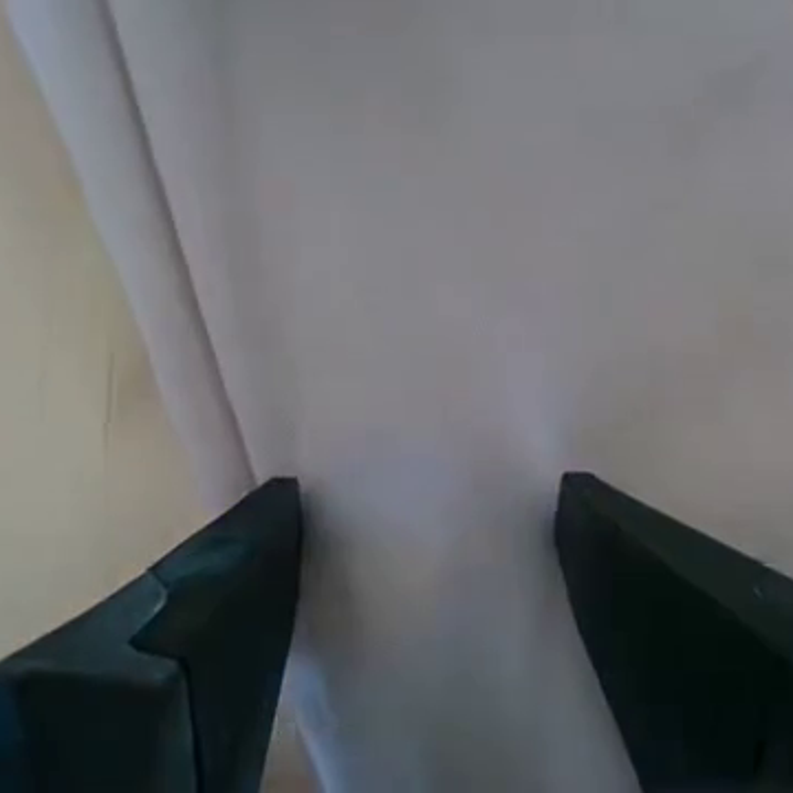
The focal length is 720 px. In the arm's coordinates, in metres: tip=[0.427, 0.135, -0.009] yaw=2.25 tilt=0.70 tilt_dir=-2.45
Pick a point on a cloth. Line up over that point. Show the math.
Cloth: at (419, 518)
Going straight down, the gripper lands at: (431, 525)
Error right in the image ~ -0.002 m
Error up in the image ~ 0.001 m
Image right, in the arm's axes = (cos(yaw), sin(yaw)) = (cos(2.25), sin(2.25)) = (-0.628, 0.778)
Image up, in the arm's axes = (-sin(yaw), cos(yaw)) = (-0.778, -0.628)
Move = error right * image right + error up * image up = -0.002 * (-0.628, 0.778) + 0.001 * (-0.778, -0.628) = (0.000, -0.002) m
Goal = tip + move = (0.427, 0.135) + (0.000, -0.002) = (0.427, 0.133) m
Distance to move = sqrt(0.000**2 + (-0.002)**2) = 0.002 m
Lined up before the move (within 0.02 m)? 0.002 < 0.02, so yes
